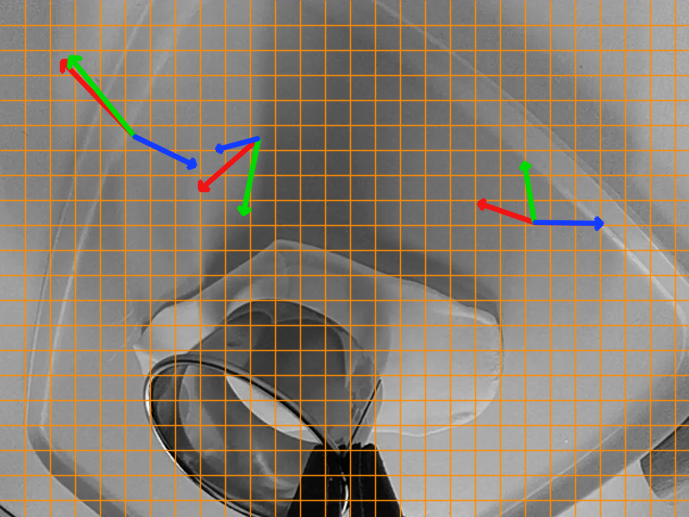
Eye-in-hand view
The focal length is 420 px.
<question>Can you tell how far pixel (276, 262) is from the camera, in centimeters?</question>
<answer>around 12.9 centimeters</answer>
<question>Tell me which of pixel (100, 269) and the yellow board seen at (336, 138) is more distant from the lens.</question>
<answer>pixel (100, 269)</answer>
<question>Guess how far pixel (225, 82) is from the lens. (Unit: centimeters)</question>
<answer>around 11.7 centimeters</answer>
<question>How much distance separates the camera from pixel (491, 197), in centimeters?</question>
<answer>around 11.2 centimeters</answer>
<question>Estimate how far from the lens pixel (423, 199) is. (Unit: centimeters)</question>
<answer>around 11.7 centimeters</answer>
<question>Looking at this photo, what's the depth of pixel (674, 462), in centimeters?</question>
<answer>around 10.3 centimeters</answer>
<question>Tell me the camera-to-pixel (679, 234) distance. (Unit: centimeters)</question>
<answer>around 10.3 centimeters</answer>
